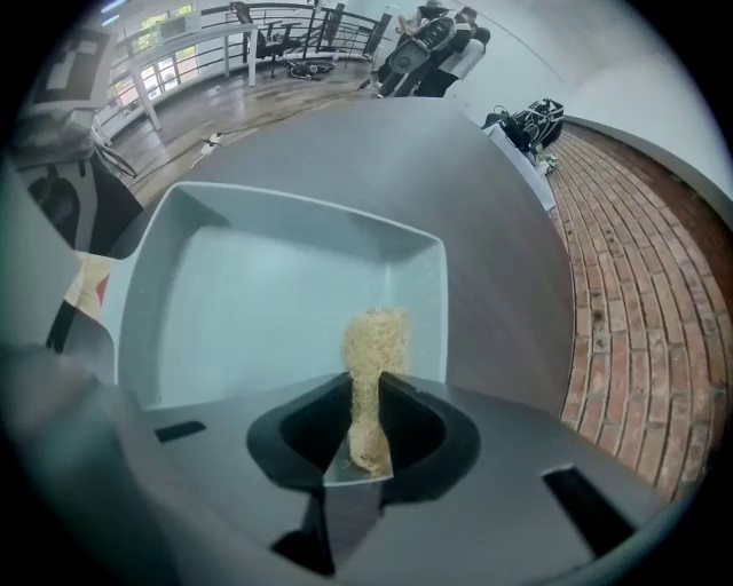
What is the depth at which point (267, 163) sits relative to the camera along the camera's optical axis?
0.445 feet

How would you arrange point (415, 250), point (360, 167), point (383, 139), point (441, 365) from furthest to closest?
point (383, 139) → point (360, 167) → point (415, 250) → point (441, 365)

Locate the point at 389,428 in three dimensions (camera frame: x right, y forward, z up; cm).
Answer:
(1.4, 8.4, -8.1)

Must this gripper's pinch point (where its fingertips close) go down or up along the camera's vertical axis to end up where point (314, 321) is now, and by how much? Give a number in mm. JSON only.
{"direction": "up", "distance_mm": 31}

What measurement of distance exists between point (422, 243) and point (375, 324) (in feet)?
0.224

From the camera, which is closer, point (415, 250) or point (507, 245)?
point (415, 250)

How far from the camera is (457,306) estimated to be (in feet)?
0.548

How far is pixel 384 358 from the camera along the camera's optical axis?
10.4 centimetres

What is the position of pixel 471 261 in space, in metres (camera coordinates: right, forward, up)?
(0.129, 0.190, 0.034)

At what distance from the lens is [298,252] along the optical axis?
124 millimetres

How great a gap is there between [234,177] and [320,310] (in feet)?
0.490

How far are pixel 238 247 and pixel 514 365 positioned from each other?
1.103ft

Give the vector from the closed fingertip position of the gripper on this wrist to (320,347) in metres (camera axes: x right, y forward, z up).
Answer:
(-0.024, 0.008, 0.013)

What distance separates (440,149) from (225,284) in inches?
14.12

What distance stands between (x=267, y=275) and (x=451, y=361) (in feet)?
0.580

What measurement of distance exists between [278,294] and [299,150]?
0.157 metres

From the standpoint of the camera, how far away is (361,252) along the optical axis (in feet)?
0.440

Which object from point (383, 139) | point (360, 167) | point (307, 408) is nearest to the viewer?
point (307, 408)

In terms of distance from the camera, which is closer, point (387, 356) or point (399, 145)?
point (387, 356)

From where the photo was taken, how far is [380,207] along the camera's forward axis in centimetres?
16.4

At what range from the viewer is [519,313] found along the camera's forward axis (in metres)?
0.207

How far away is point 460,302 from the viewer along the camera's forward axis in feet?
0.557

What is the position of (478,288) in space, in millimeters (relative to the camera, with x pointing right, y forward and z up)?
(134, 184, 0)

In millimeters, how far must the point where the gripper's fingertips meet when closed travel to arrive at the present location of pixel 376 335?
27

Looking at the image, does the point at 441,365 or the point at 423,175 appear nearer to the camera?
the point at 441,365

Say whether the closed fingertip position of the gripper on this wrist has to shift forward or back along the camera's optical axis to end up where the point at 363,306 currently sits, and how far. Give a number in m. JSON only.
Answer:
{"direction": "forward", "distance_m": 0.024}

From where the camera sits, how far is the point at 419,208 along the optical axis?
0.595ft
